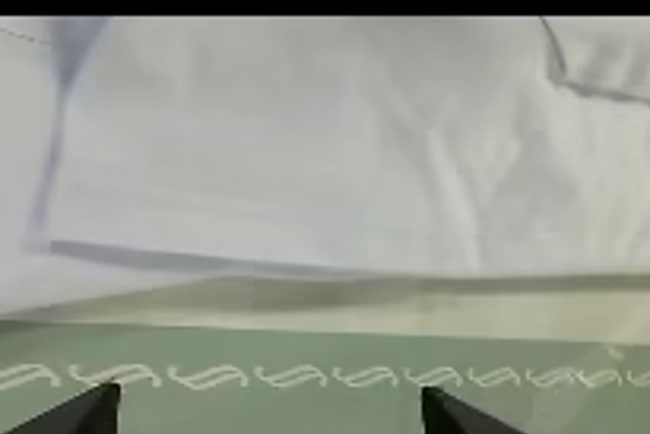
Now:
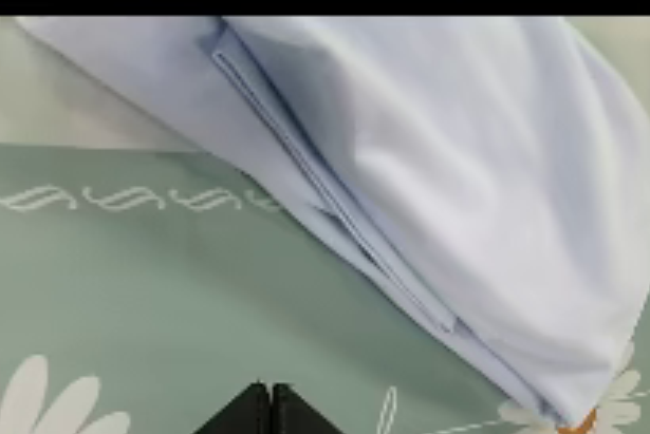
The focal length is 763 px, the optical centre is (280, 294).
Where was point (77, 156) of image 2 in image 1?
[340, 343]
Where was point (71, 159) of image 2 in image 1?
[334, 345]
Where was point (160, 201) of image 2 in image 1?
[397, 382]
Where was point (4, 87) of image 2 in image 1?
[295, 281]
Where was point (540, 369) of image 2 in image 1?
out of view
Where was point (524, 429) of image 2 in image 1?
out of view
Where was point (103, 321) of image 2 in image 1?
out of view
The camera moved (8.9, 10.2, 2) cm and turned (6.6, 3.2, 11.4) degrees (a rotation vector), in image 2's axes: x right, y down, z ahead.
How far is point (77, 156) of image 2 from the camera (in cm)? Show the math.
Match in image 1: (340, 343)
Lens distortion: small
Corrected for the turn = (340, 343) rotated by (-6.6, -3.2, -11.4) degrees = (315, 423)
Parallax in y = 423 − 156 = 267 px
Pixels from centre = 423 − 294 = 129 px
Depth = (focal length × move down − pixels from centre × move ahead) / parallax = (763 × 10.2 − 129 × 2) / 267 = (7782.6 − 258) / 267 = 7524.6 / 267 = 28.2 cm
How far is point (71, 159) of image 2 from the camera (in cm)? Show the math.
Match in image 1: (334, 345)
Lens distortion: small
Corrected for the turn = (334, 345) rotated by (-6.6, -3.2, -11.4) degrees = (310, 426)
Parallax in y = 426 − 159 = 267 px
Pixels from centre = 426 − 294 = 132 px
Depth = (focal length × move down − pixels from centre × move ahead) / parallax = (763 × 10.2 − 132 × 2) / 267 = (7782.6 − 264) / 267 = 7518.6 / 267 = 28.2 cm
